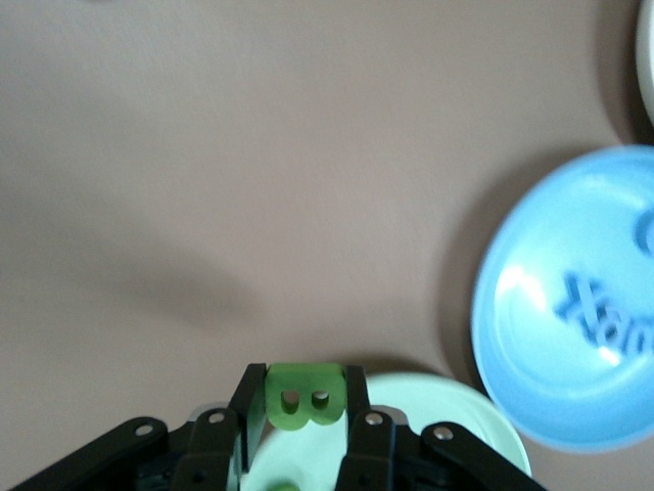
- Which is nearer to the camera, would you say: pixel [486, 218] or pixel [142, 149]?
- Pixel [142, 149].
- Check: pixel [231, 413] nearer than 6 cm to camera?
- No.
- In this image, is pixel [113, 460] over 22 cm away from the camera?
- No.
- does pixel [174, 233] sit closer to the lens than pixel [192, 447] does
- No.
